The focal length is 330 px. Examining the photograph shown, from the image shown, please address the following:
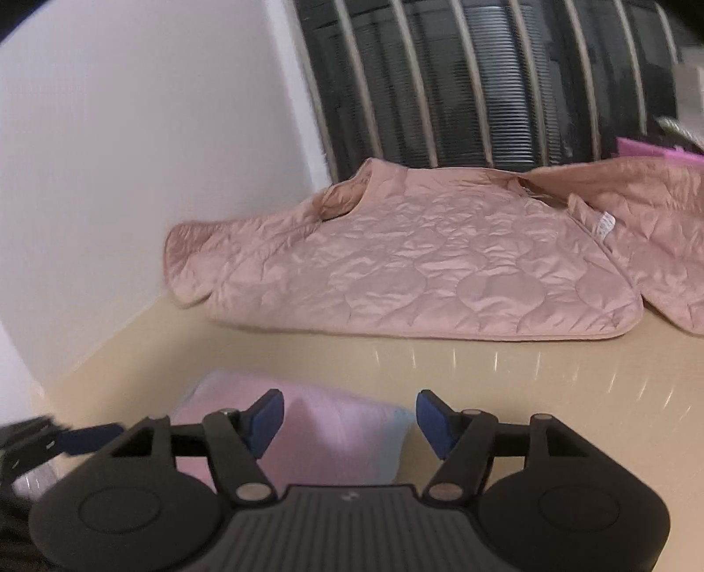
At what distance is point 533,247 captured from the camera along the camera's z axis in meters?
0.351

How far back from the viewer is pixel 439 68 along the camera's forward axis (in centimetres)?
57.7

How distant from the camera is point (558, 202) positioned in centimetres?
48.4

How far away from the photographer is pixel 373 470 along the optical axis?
0.147 meters

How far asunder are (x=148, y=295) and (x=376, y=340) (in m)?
0.465

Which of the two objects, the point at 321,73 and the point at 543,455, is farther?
the point at 321,73

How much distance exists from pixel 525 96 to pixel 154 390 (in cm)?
87.2

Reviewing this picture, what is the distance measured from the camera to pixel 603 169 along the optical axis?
361mm

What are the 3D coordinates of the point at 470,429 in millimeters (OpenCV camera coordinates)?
(33, 31, 84)

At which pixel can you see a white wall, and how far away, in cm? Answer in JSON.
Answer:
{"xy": [132, 154], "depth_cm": 44.0}

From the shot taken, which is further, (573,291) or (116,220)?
(116,220)

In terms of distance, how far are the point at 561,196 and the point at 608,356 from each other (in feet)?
1.353

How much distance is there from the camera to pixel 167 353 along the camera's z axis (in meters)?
0.353

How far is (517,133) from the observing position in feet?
1.977

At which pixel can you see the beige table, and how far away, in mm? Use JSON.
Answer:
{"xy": [550, 387], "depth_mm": 190}

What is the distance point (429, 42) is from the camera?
545 millimetres

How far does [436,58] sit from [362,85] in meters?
0.192

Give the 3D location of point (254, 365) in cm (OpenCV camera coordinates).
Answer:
(-9.1, 4.4, 29.1)

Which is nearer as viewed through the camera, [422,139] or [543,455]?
[543,455]
